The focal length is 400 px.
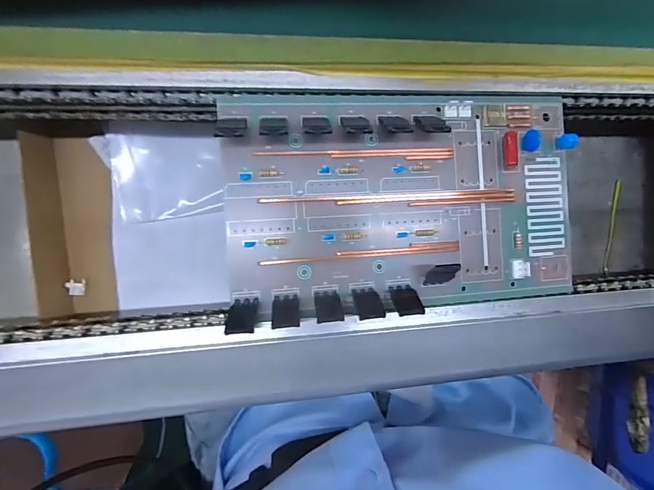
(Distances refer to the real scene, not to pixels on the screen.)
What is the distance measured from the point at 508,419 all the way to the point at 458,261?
0.658 feet

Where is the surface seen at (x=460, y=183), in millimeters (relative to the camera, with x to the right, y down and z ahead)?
(87, -40, 249)

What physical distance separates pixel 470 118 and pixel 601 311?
159 mm

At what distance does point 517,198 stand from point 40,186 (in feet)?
1.101

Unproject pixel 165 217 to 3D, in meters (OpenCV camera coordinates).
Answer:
(-0.122, -0.021, 0.319)

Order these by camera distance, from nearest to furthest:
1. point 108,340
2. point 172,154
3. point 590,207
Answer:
point 108,340 → point 172,154 → point 590,207

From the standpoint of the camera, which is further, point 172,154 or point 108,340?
point 172,154

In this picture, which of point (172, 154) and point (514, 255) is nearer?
point (514, 255)

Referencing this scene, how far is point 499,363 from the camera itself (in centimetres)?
23.5

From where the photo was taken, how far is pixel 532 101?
25.2 cm

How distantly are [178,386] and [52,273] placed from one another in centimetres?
15.1

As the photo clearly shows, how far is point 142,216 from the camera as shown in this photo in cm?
31.6

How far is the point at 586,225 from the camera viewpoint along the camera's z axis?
0.366 m

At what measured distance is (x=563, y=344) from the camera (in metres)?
0.244

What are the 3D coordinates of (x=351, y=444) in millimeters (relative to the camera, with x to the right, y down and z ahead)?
(16, 124, 245)

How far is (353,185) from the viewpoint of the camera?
0.798 ft

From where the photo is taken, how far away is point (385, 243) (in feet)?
0.801

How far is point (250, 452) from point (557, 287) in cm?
30.1

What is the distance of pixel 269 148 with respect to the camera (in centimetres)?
24.0

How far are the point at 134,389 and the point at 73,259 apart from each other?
152mm

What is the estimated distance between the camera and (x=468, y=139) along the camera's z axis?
24.9cm

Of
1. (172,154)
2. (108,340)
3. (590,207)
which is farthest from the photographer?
(590,207)
